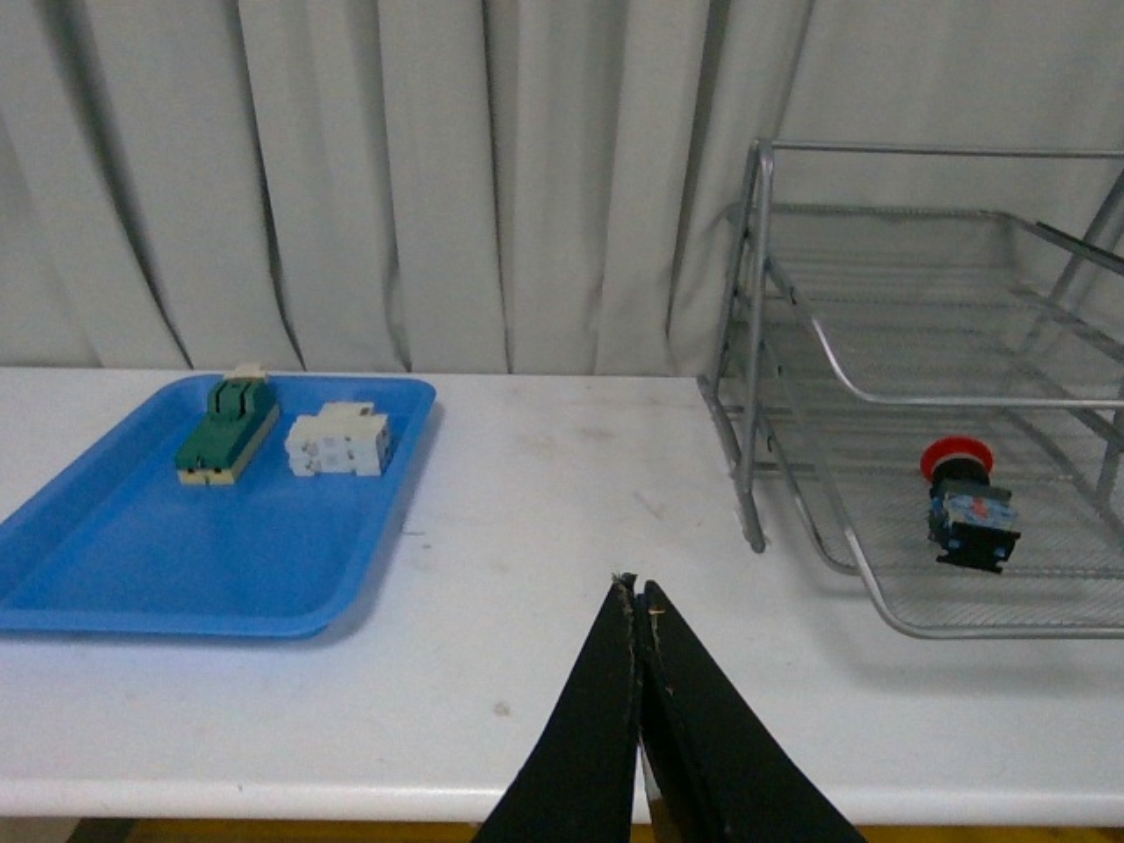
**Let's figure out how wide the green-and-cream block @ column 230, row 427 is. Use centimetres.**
5.5 cm.

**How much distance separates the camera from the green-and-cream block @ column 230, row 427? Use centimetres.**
59.7 cm.

